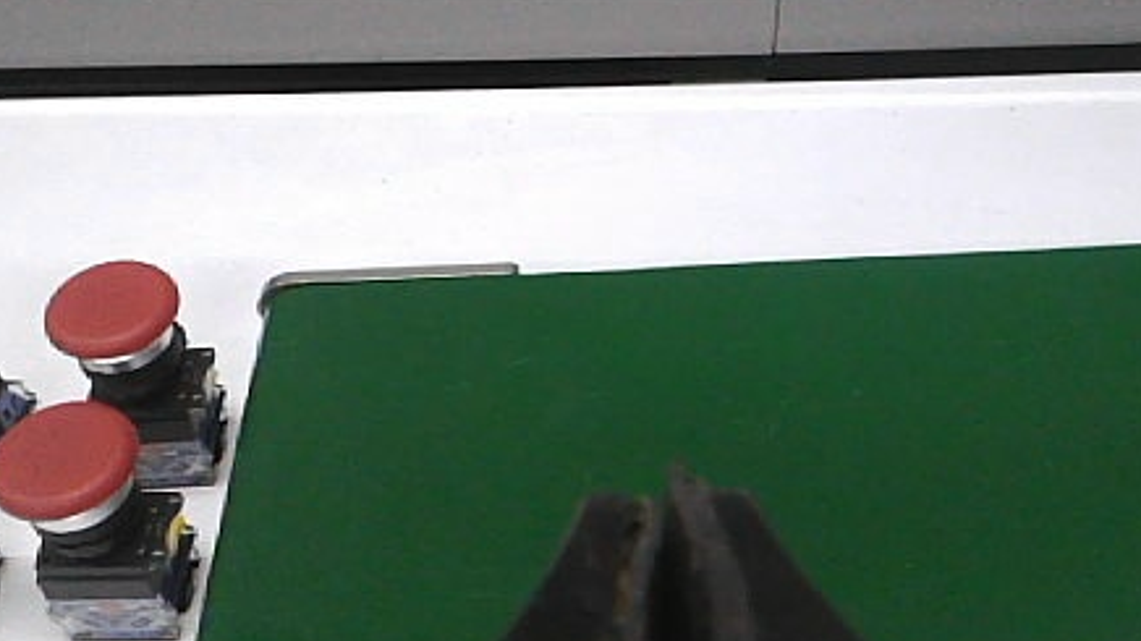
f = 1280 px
| camera-to-red button near (116, 307) distance | 14.9 inches |
| Euclidean distance the green conveyor belt near (1082, 472) to the red button near (116, 307) | 11.0 inches |
| the red button near (116, 307) grasp width | 1.4 inches |
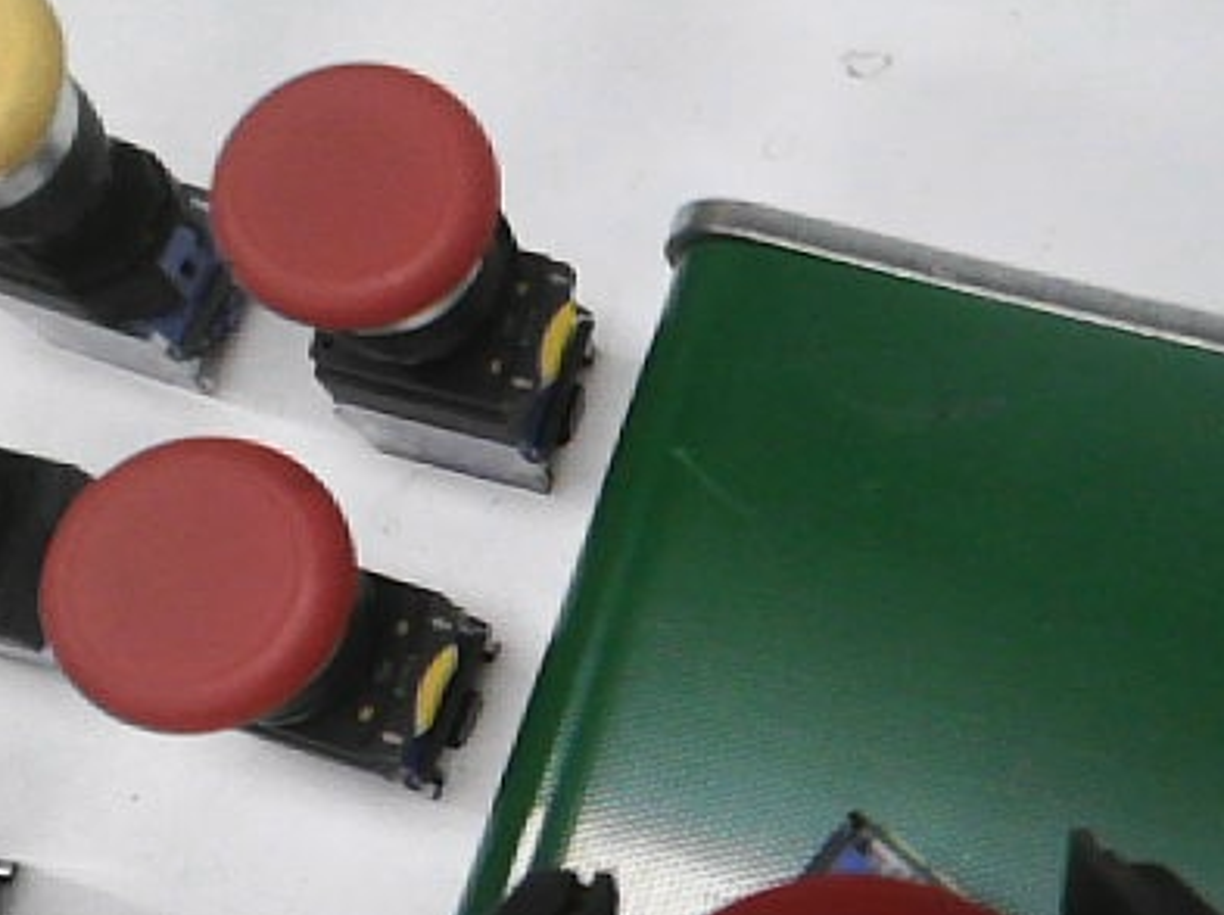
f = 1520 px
| camera-to-red button near (197, 577) distance | 7.4 inches |
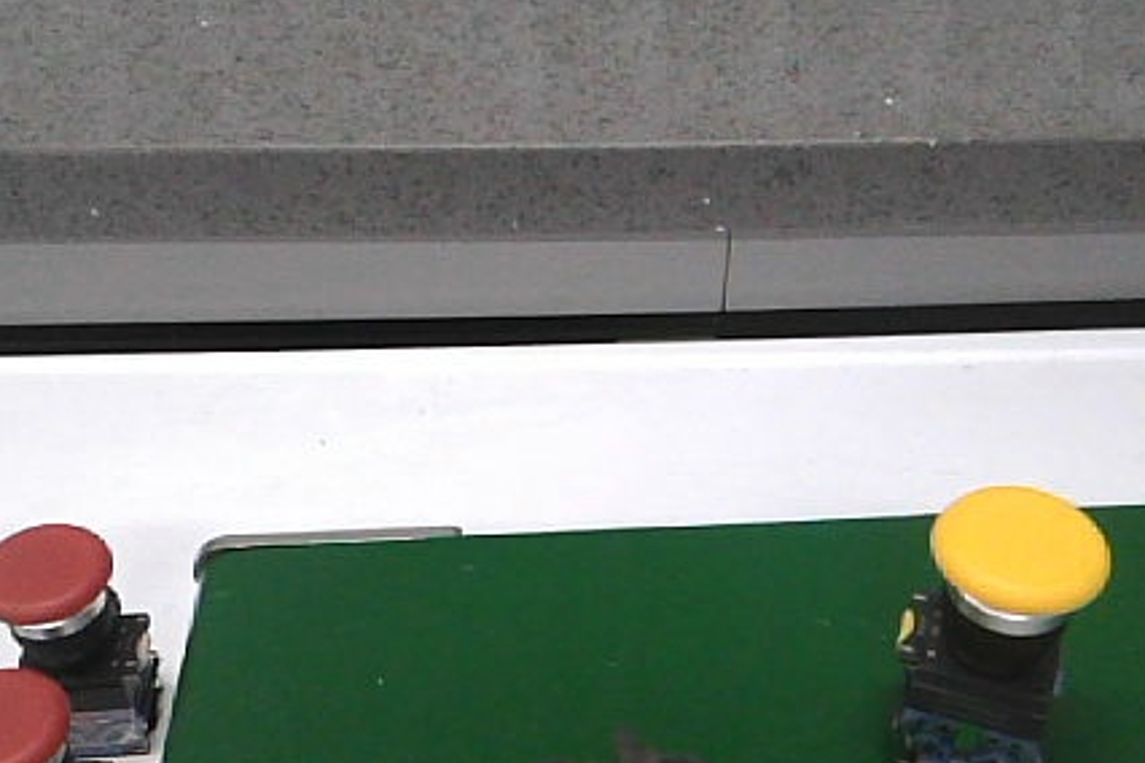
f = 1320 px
| camera-to-yellow button near (1017, 549) distance | 11.9 inches |
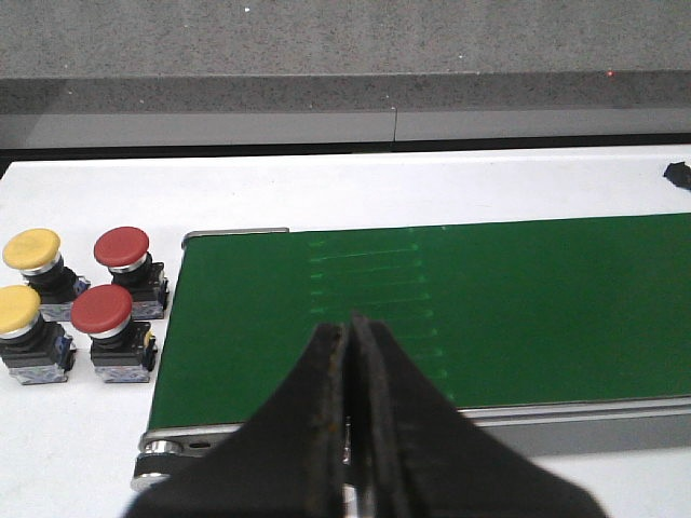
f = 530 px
| camera-to-red button near (121, 247) distance | 14.9 inches |
